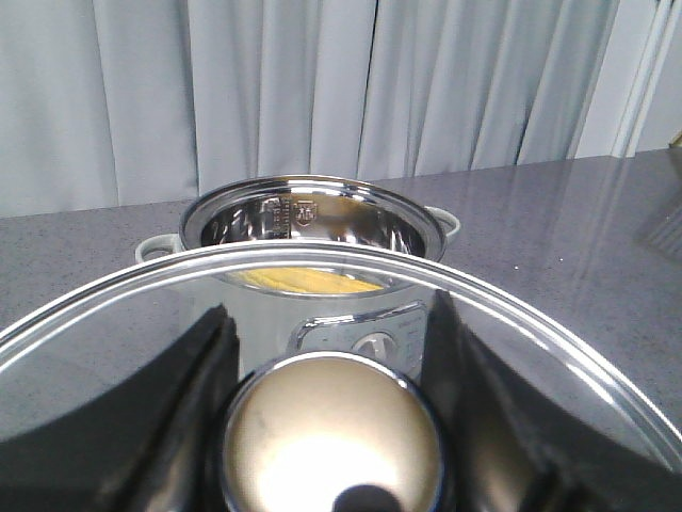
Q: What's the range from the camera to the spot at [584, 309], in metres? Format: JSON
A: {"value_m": 0.624}
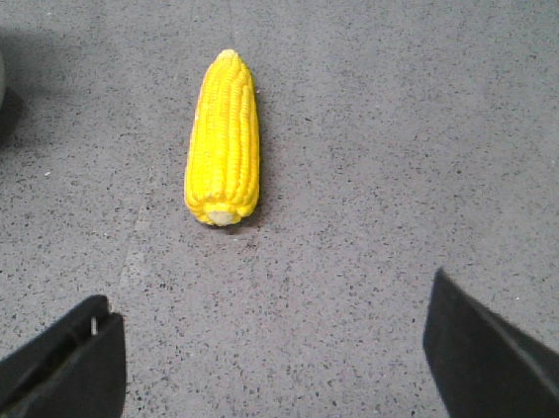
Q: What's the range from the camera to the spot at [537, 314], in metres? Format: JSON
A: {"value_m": 0.307}
